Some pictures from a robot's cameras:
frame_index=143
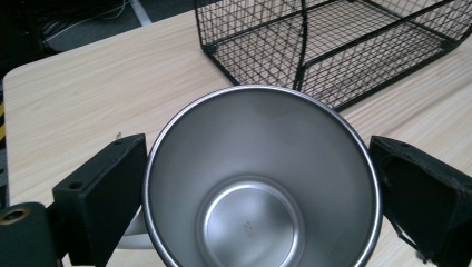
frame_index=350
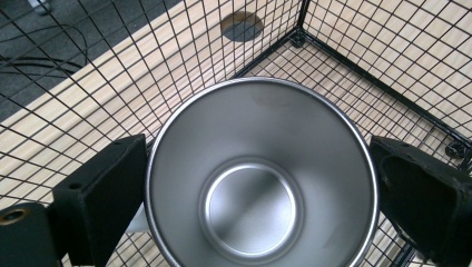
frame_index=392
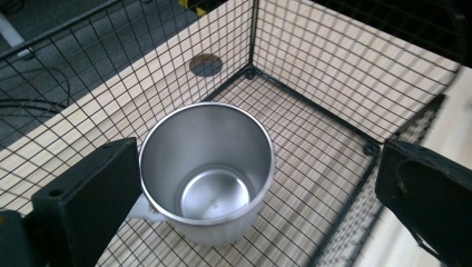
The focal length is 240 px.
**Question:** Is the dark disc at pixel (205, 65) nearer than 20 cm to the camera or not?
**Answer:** no

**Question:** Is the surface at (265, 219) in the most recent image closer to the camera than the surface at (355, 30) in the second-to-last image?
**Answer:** yes

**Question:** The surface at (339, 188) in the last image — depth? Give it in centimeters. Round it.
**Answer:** 26 cm

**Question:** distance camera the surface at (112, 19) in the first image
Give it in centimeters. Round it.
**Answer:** 170 cm

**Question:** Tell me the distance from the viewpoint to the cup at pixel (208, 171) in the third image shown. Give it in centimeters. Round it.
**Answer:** 26 cm

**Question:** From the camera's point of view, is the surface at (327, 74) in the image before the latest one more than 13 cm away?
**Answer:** yes

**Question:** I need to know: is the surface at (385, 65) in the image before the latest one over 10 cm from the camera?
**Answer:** yes

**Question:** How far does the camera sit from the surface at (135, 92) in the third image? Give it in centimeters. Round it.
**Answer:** 33 cm

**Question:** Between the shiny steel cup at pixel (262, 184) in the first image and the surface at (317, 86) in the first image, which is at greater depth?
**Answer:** the surface at (317, 86) in the first image

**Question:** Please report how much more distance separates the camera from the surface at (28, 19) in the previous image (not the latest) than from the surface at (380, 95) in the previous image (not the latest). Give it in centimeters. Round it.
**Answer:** 98 cm

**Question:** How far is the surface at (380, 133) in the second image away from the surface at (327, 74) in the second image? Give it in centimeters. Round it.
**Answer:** 8 cm

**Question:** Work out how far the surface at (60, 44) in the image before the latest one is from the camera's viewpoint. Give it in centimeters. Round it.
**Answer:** 114 cm

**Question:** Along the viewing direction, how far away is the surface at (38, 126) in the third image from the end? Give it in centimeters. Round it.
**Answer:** 28 cm

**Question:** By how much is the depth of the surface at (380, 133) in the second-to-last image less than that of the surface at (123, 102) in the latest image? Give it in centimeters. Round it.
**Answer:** 10 cm

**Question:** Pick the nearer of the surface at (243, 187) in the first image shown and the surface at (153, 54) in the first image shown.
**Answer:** the surface at (243, 187) in the first image shown

